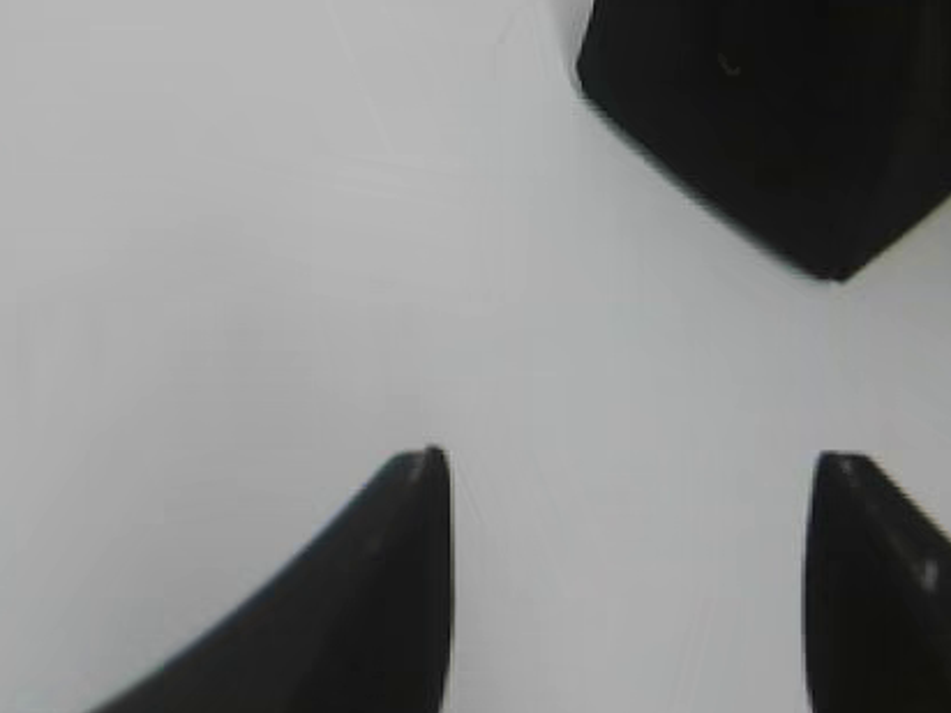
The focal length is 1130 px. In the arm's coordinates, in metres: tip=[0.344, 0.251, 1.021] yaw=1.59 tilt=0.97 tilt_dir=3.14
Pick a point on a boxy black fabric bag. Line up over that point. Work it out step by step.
Boxy black fabric bag: at (836, 10)
Going straight down, the gripper lands: below the image
Gap right in the image ≈ 0.068 m
Gap up in the image ≈ 0.210 m
Image right, in the arm's axes = (cos(yaw), sin(yaw)) = (cos(1.59), sin(1.59)) = (-0.019, 1.000)
Image up, in the arm's axes = (-sin(yaw), cos(yaw)) = (-1.000, -0.019)
Move = gap right * image right + gap up * image up = 0.068 * (-0.019, 1.000) + 0.210 * (-1.000, -0.019) = (-0.211, 0.064) m
New position = tip + move = (0.344, 0.251) + (-0.211, 0.064) = (0.133, 0.315) m
Length of the move = sqrt((-0.211)^2 + 0.064^2) = 0.220 m
Lined up before the move (within 0.02 m)? 0.220 >= 0.02, so no
